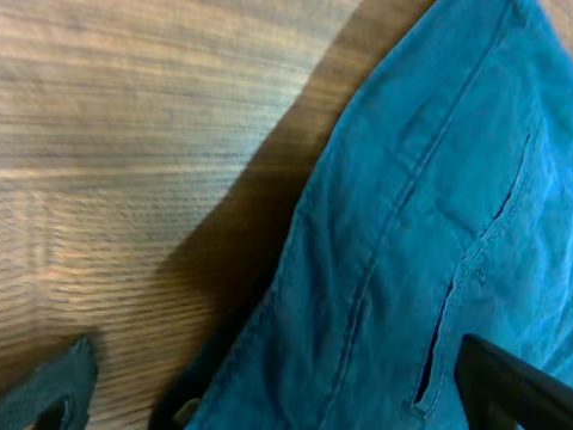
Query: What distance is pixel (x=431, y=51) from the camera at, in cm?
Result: About 16.9 centimetres.
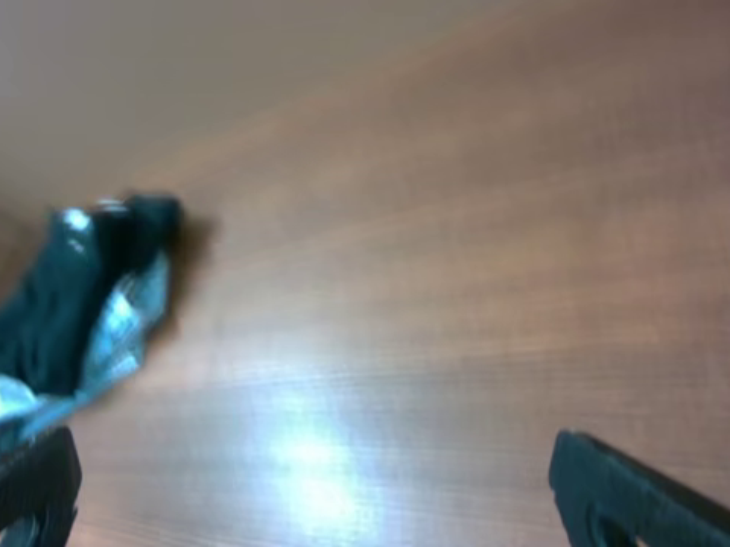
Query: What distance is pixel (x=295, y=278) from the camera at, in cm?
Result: About 46.3 centimetres.
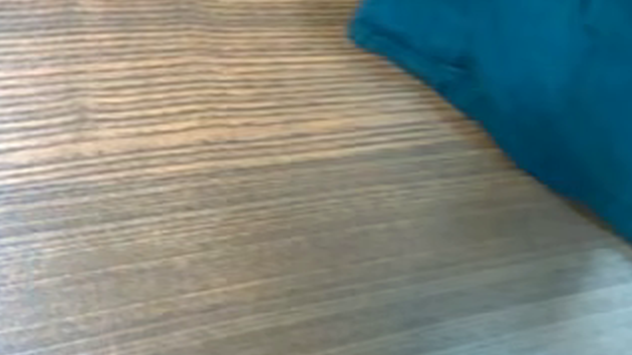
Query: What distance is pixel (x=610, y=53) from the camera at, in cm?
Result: About 29.3 centimetres.
